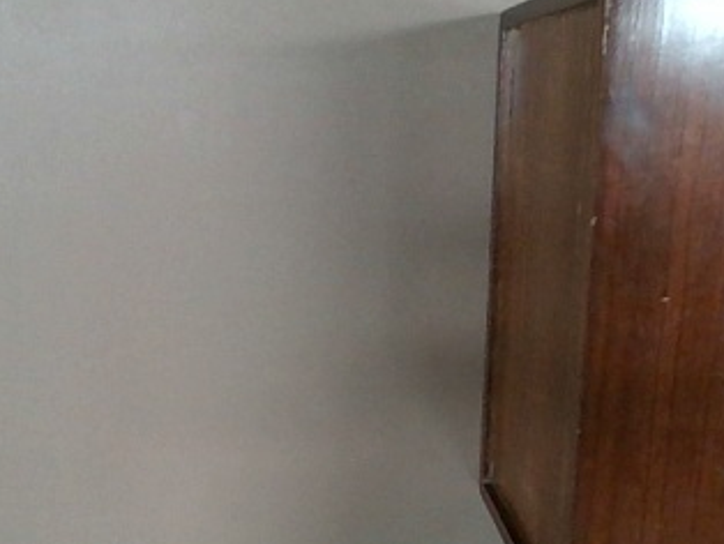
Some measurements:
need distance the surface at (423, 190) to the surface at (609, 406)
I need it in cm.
About 23.6 cm.

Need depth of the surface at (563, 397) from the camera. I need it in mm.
The depth is 479 mm.

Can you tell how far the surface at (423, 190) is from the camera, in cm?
It's 63.8 cm away.

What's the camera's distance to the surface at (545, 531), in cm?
Estimated at 51.1 cm.

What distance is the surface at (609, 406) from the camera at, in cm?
Looks like 45.4 cm.

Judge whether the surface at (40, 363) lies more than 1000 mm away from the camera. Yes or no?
no

